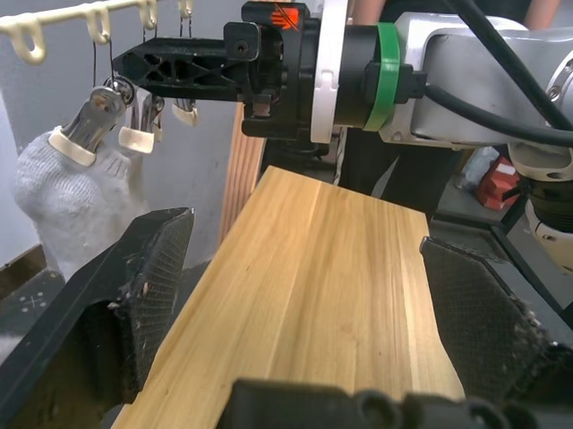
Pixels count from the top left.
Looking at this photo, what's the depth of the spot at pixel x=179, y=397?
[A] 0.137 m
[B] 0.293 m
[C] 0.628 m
B
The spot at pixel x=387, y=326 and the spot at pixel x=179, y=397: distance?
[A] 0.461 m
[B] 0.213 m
B
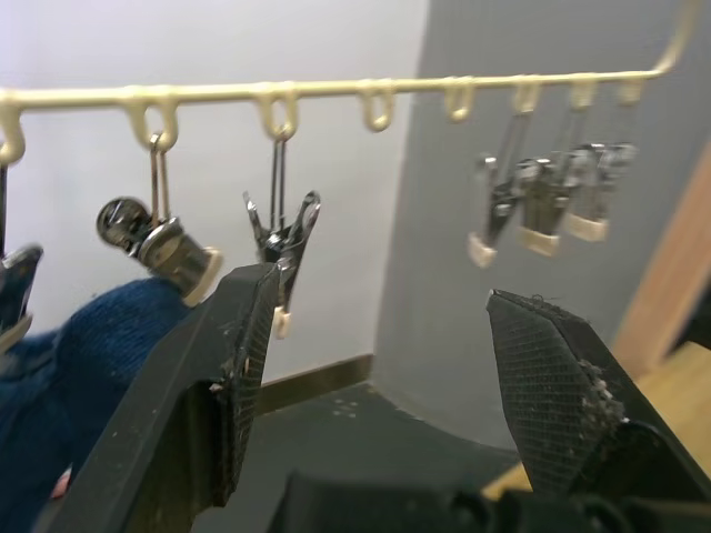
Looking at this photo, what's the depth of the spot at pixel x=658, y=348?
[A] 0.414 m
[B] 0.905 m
A
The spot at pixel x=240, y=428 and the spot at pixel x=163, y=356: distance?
0.017 m
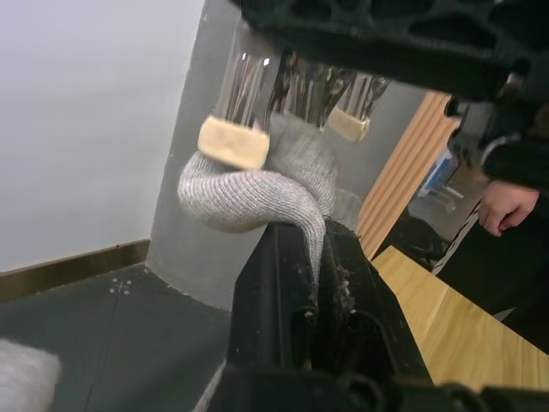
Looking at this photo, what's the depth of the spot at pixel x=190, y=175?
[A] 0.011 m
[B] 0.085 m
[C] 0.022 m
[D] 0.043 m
B
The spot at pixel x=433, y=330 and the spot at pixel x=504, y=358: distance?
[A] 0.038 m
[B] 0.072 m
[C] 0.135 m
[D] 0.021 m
B
